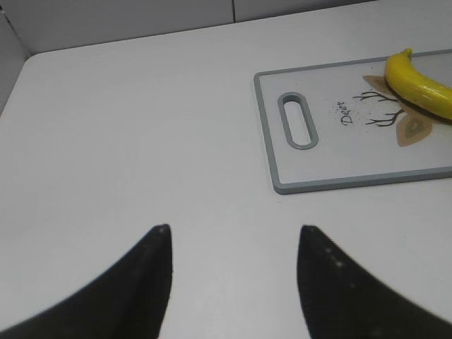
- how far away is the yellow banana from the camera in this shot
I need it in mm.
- Around 450 mm.
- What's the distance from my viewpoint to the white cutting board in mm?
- Around 435 mm.
